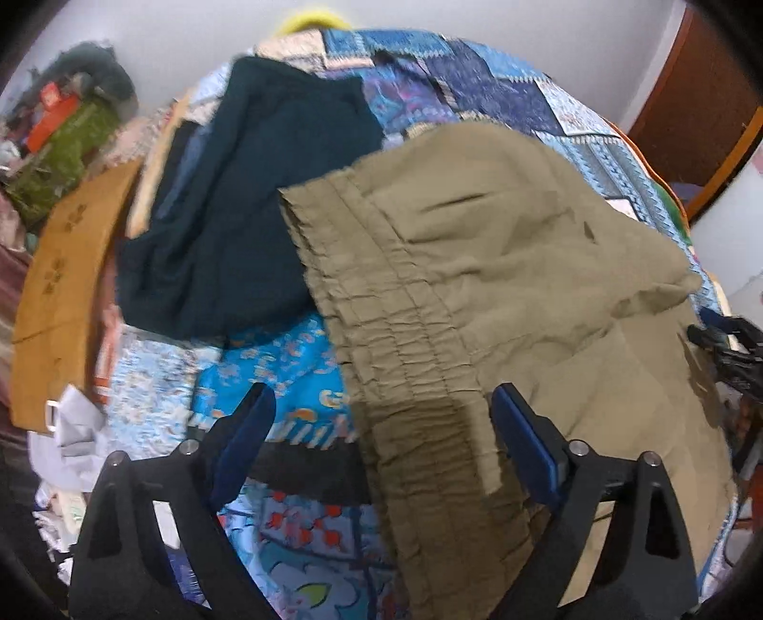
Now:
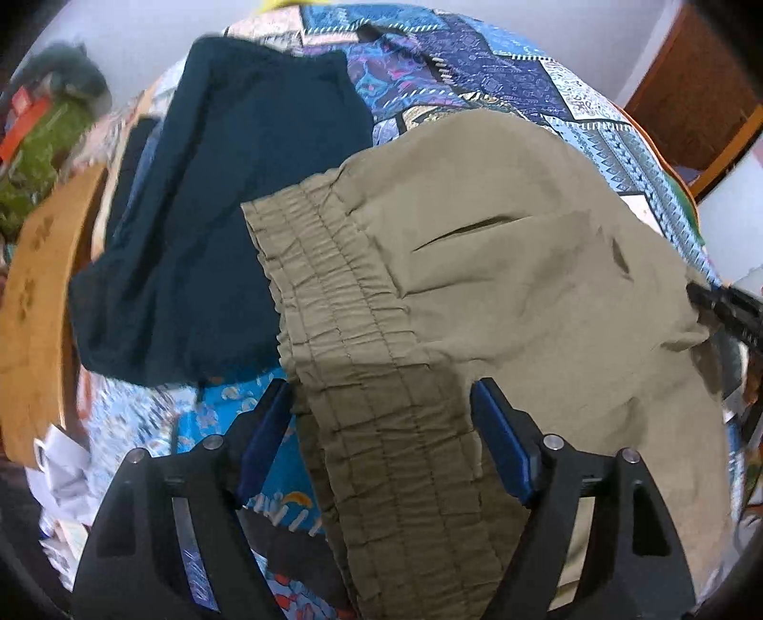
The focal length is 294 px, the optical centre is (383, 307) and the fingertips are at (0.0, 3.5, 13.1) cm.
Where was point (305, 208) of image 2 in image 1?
[329, 191]
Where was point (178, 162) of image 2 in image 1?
[223, 157]
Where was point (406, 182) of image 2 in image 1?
[408, 174]
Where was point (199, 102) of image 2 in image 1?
[240, 111]
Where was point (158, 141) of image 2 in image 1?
[206, 139]
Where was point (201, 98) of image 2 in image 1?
[242, 108]
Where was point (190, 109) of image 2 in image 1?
[232, 117]
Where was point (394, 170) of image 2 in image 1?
[399, 166]
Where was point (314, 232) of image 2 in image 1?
[337, 208]
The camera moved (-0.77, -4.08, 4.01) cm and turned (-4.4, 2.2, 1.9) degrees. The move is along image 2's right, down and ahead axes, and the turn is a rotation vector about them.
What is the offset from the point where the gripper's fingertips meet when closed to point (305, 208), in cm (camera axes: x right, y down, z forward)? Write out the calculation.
In image 1: (329, 191)
Lens distortion: small
Corrected for the turn = (329, 191) rotated by (4.4, -2.2, -1.9) degrees = (311, 165)
Shift in y = 165 - 208 = -43 px
Pixels from centre = 165 - 307 = -142 px
Depth = (focal length · move down - pixels from centre · move ahead) / shift = (294 · (-4.08) - (-142) · 4.01) / (-43) = (-1199.52 - (-569.42)) / (-43) = -630.1 / (-43) = 14.7 cm
Right of the camera ≈ -4.2 cm
Down from the camera ≈ -5.3 cm
From the fingertips = (right, down, depth) - fingertips = (-4.2, -5.3, 14.7) - (0.0, 3.5, 13.1) = (-4.2, -8.8, 1.6) cm
If I closed now, would that point be between the fingertips? no
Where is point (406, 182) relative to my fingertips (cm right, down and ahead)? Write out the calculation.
In image 1: (408, 174)
Lens distortion: too large to triangulate
Depth by eye ≈ 15.3 cm
Right of the camera ≈ 1.3 cm
Down from the camera ≈ -6.9 cm
From the fingertips = (right, down, depth) - fingertips = (1.3, -6.9, 15.3) - (0.0, 3.5, 13.1) = (1.3, -10.4, 2.2) cm
If I closed now, would that point be between the fingertips? no
